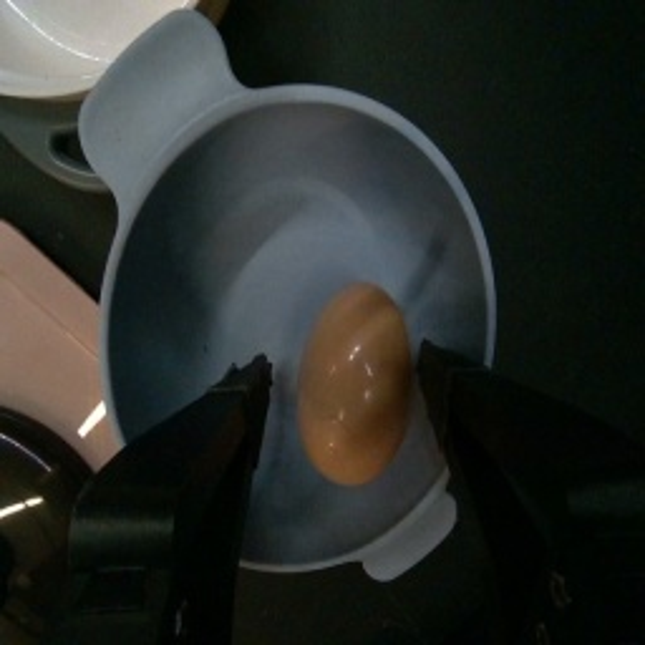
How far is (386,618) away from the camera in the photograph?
0.219m

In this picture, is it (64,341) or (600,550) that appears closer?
(600,550)

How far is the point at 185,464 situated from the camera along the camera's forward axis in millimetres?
82

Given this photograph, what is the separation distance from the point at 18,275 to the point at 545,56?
0.224 metres

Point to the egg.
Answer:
(356,379)

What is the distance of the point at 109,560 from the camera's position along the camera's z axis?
71 mm

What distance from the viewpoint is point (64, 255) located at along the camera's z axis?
0.163m

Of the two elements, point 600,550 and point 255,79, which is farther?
point 255,79

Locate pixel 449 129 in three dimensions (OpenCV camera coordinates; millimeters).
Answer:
(55, -62, 169)

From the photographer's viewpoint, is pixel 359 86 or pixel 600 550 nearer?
pixel 600 550

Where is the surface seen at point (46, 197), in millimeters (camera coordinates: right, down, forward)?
(-111, -38, 158)

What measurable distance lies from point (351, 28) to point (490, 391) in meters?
0.120

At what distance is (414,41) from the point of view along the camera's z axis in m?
0.160

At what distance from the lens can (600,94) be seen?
0.562ft

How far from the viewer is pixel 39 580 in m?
0.175

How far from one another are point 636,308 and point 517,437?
160mm

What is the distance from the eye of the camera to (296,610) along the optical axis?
21.3 centimetres

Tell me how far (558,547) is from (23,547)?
204 millimetres

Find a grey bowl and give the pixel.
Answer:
(228, 228)
